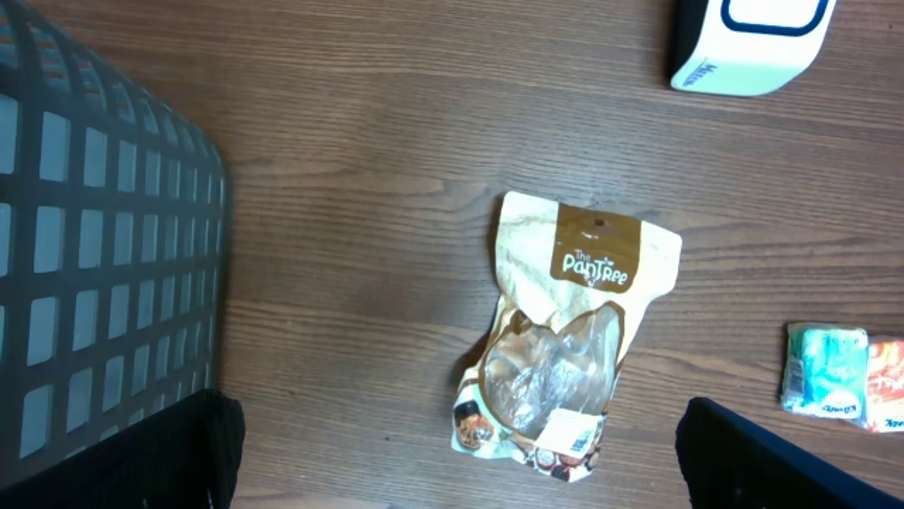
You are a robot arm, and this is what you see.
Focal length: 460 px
the move, not forward, that aims the claw at the grey basket at (115, 188)? Tell me briefly.
=> Move 16.6 cm to the left and 0.4 cm up.
How far to go forward till I'm level with the barcode at (582, 440)? Tell me briefly.
=> The barcode at (582, 440): 19.8 cm.
In the wrist view, how should the gripper be shifted to sit in line with the barcode at (582, 440)? Tell me briefly.
=> Translate 10.4 cm to the right and 22.7 cm down.
How much reach is still needed along the approach axis to get level with the packet at (585, 260)? Tell me briefly.
=> About 24.4 cm.
Estimate the left/right move needed to align the gripper with the packet at (585, 260). Tell me briefly.
=> Just about 10.0 cm to the right.
